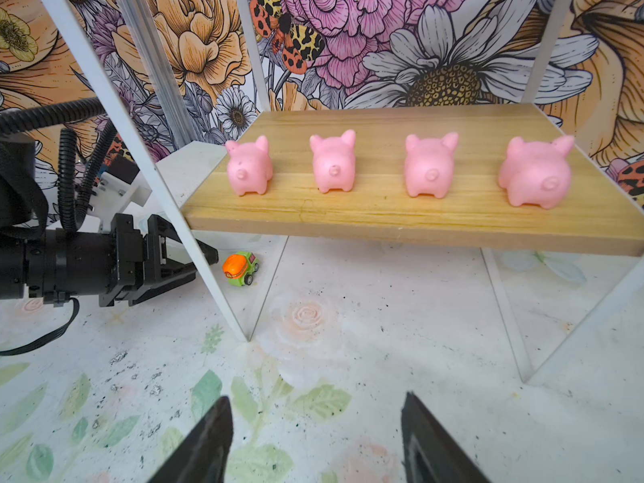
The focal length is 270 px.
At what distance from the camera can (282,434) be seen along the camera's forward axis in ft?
0.762

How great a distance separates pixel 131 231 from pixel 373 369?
264 mm

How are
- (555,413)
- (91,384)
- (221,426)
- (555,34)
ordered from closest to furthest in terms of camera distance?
(221,426), (555,413), (555,34), (91,384)

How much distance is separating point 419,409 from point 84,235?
30.5cm

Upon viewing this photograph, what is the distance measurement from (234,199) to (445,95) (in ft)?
1.264

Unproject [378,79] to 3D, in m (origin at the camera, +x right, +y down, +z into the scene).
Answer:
(0.092, -0.249, 0.462)

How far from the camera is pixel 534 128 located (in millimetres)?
243

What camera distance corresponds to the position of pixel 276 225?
0.601 ft

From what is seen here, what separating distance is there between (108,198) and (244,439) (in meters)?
0.263

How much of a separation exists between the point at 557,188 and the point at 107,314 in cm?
46.2

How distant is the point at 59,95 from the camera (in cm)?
52.0

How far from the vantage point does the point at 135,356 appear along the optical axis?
295 mm

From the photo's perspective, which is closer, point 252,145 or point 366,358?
point 252,145

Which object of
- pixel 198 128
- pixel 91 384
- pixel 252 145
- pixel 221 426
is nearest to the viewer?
pixel 221 426

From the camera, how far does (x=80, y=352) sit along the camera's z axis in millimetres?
304

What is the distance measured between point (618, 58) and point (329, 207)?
40.6 cm

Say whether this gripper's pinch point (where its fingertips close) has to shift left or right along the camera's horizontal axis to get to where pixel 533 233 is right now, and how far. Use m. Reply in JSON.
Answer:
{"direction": "right", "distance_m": 0.121}

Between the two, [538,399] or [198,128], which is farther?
[198,128]

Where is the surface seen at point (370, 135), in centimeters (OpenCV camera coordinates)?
(4.5, -9.3, 26.1)

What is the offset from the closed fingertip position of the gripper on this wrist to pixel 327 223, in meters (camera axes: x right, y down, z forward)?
(0.006, -0.065, 0.083)

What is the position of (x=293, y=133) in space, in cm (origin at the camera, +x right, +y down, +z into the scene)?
(-3.0, -10.1, 28.0)

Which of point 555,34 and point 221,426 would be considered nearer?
point 221,426

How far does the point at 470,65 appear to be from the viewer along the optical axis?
1.298 ft

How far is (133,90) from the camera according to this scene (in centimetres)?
63.0

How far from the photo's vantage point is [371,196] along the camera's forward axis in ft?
0.625

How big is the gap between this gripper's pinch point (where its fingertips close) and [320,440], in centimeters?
17.3

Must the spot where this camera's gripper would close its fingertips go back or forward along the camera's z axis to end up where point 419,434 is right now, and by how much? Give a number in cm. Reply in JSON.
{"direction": "back", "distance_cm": 1.8}
